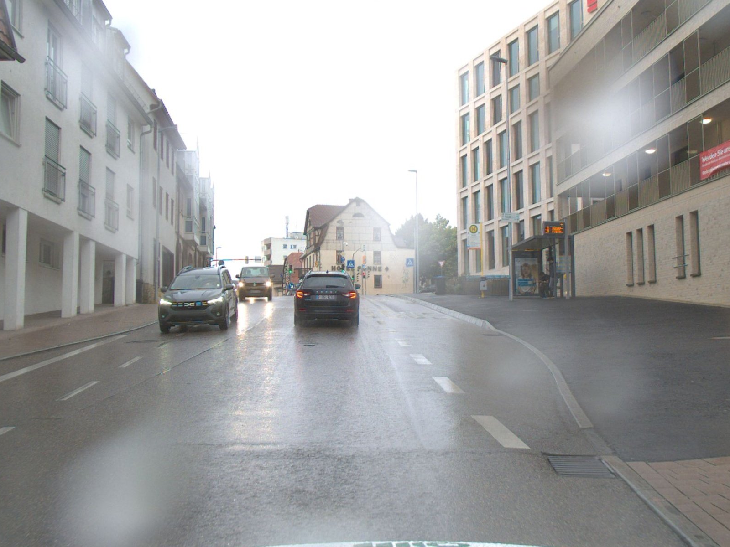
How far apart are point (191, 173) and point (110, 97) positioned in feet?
63.2

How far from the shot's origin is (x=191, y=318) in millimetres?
19509

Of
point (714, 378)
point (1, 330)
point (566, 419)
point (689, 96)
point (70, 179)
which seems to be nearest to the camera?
point (566, 419)

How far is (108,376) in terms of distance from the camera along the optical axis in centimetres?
1086

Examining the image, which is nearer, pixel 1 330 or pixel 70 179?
pixel 1 330

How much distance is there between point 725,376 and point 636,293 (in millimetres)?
21371

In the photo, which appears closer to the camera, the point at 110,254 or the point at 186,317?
the point at 186,317

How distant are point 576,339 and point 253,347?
7.14 metres

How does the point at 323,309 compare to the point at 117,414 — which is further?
the point at 323,309

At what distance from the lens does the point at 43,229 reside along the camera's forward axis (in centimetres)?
2449

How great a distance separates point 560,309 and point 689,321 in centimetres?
633

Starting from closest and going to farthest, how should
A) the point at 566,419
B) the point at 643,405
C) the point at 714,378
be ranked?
the point at 566,419 → the point at 643,405 → the point at 714,378

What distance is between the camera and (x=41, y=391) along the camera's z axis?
977 centimetres

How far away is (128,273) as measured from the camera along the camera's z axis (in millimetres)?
31670

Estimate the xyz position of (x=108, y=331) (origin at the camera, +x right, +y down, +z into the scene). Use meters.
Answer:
(-6.86, 1.48, 19.78)

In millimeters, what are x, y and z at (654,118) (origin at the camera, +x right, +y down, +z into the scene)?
(11387, -5815, 28856)

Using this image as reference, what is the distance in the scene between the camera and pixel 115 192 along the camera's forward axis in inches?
1127

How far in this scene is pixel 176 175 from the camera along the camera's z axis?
43.1 meters

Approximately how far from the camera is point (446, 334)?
1782 cm

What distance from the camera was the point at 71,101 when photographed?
23.4 m

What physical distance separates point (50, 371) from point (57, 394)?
2.30 metres

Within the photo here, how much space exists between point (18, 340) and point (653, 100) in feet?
78.8

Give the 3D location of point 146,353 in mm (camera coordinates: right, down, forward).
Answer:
(-4058, 1416, 13761)
